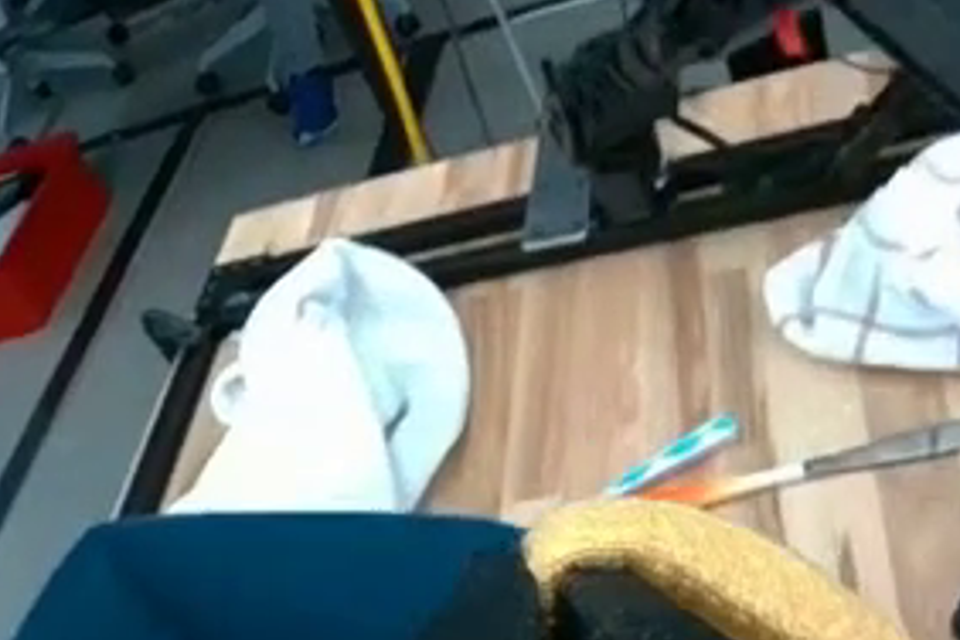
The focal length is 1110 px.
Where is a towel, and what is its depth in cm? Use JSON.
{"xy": [342, 393], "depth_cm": 71.0}
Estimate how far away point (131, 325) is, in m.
2.450
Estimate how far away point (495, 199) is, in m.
0.910
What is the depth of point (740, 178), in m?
0.791
